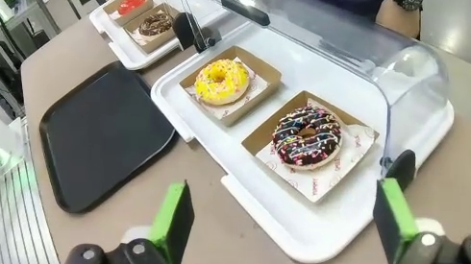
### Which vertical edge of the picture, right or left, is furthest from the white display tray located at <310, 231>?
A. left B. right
A

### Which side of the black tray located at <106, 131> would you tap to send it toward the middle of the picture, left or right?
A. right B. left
B

